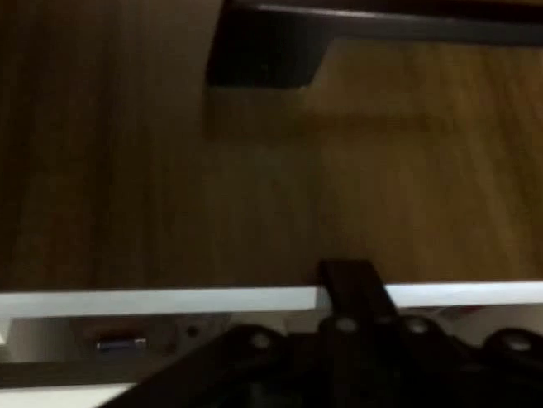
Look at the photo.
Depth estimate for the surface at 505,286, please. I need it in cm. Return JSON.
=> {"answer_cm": 19}
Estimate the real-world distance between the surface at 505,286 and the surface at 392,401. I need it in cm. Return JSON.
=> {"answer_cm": 11}
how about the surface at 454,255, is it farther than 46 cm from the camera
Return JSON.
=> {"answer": false}
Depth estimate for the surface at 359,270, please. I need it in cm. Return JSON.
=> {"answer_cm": 16}
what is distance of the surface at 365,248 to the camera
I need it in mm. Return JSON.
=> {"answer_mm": 182}
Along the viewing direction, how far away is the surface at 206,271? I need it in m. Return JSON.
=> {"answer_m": 0.17}
